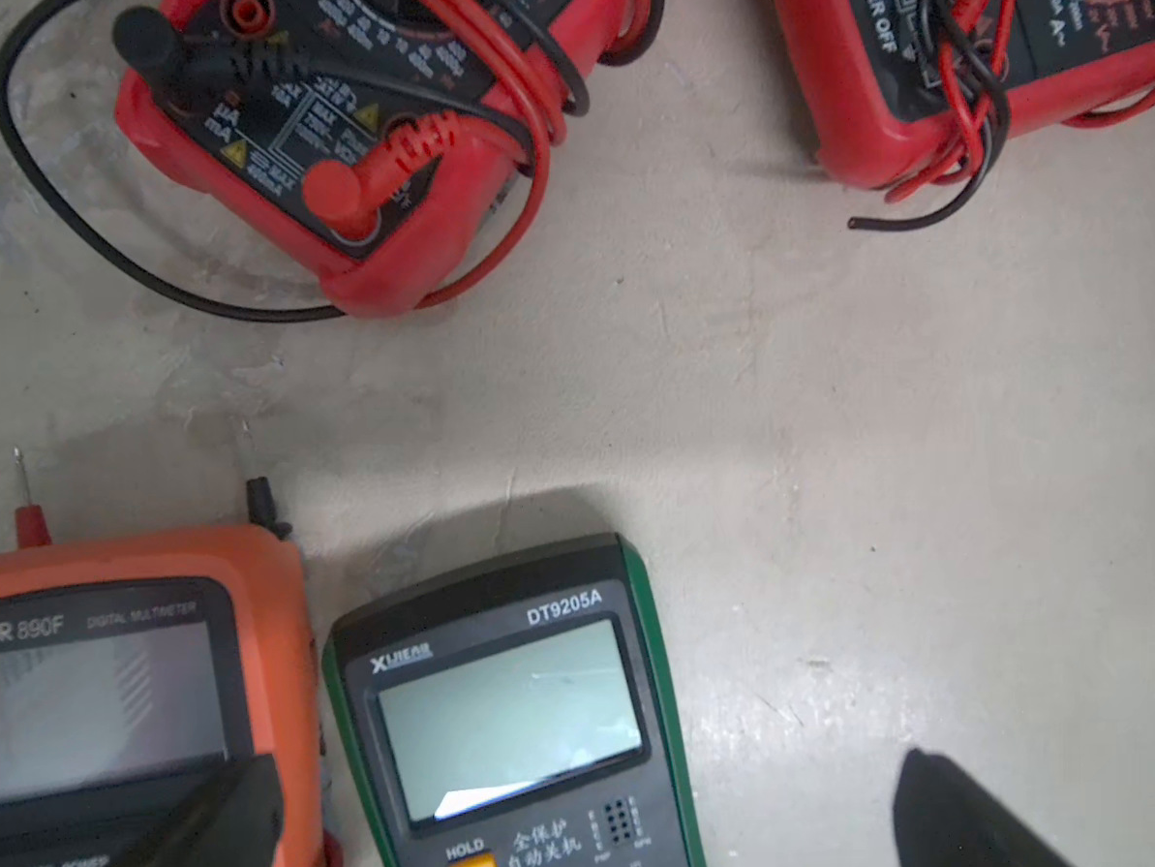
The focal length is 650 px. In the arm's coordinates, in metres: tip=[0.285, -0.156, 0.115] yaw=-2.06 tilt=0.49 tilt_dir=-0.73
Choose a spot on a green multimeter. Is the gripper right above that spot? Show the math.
Green multimeter: pixel (501, 680)
Going straight down, the gripper lands at: (556, 633)
Error right in the picture ~ -0.014 m
Error up in the picture ~ -0.011 m
Picture right, in the arm's axes = (cos(yaw), sin(yaw)) = (cos(-2.06), sin(-2.06)) = (-0.470, -0.883)
Picture up, in the arm's axes = (-sin(yaw), cos(yaw)) = (0.883, -0.470)
Move = error right * picture right + error up * picture up = -0.014 * (-0.470, -0.883) + (-0.011) * (0.883, -0.470) = (-0.003, 0.018) m
Goal = tip + move = (0.285, -0.156) + (-0.003, 0.018) = (0.282, -0.138) m
Length of the move = sqrt((-0.003)**2 + 0.018**2) = 0.018 m
Lined up (within 0.02 m)? 0.018 < 0.02, so yes
